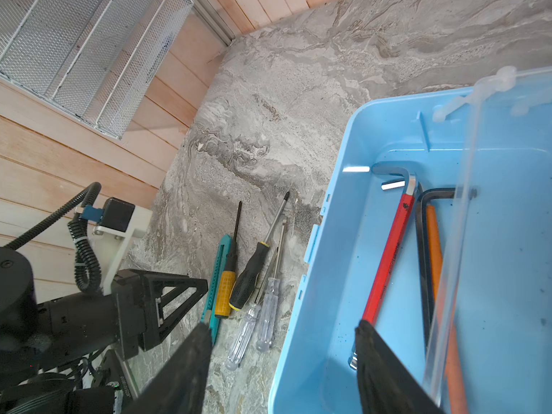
1. Suppose the planner mirrors the frame horizontally. Which side, right or left, holds the black hex key @ x=422, y=248?
left
2. Which vertical line of a 3x3 composition grid lies farther from the black hex key @ x=422, y=248: right or left?
left
